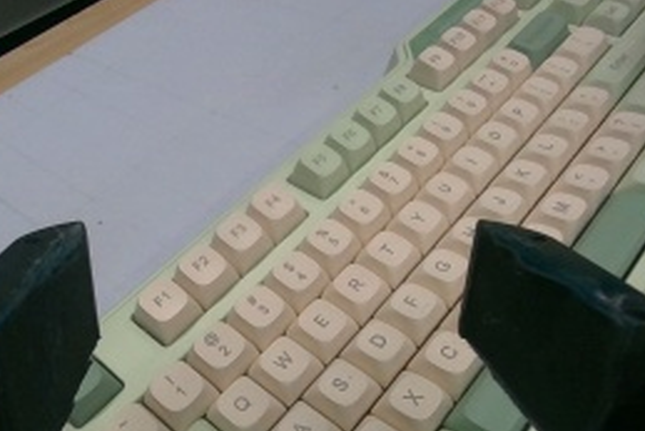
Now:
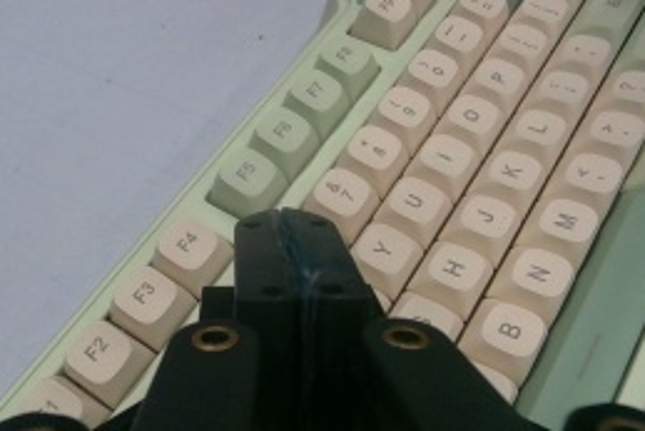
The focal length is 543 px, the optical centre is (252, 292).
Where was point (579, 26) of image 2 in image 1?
[586, 80]
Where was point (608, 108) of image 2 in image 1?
[604, 135]
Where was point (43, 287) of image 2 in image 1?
[151, 248]
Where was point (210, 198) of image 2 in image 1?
[290, 179]
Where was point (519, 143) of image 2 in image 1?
[529, 155]
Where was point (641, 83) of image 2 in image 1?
[630, 120]
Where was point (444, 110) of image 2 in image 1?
[474, 131]
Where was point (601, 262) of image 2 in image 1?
[587, 236]
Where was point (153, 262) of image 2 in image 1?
[247, 212]
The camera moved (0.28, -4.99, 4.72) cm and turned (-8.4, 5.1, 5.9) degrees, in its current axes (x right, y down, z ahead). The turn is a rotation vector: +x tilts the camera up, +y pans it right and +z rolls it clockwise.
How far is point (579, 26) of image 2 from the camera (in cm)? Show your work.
Same point in image 1: (586, 80)
Lens distortion: small
Without the rotation = (586, 80) rotated by (8.4, -5.1, -5.9) degrees = (517, -37)
Disparity in y = -37 - 26 = -63 px
Pixels from centre = -37 - 292 = -329 px
Depth = (focal length * move down - pixels from centre * move ahead) / disparity = (543 * (-4.99) - (-329) * 4.72) / (-63) = (-2709.57 - (-1552.88)) / (-63) = -1156.69 / (-63) = 18.4 cm
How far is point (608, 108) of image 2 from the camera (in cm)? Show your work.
Same point in image 1: (604, 135)
Lens distortion: small
Without the rotation = (604, 135) rotated by (8.4, -5.1, -5.9) degrees = (535, 21)
Disparity in y = 21 - 108 = -87 px
Pixels from centre = 21 - 292 = -271 px
Depth = (focal length * move down - pixels from centre * move ahead) / disparity = (543 * (-4.99) - (-271) * 4.72) / (-87) = (-2709.57 - (-1279.12)) / (-87) = -1430.45 / (-87) = 16.4 cm
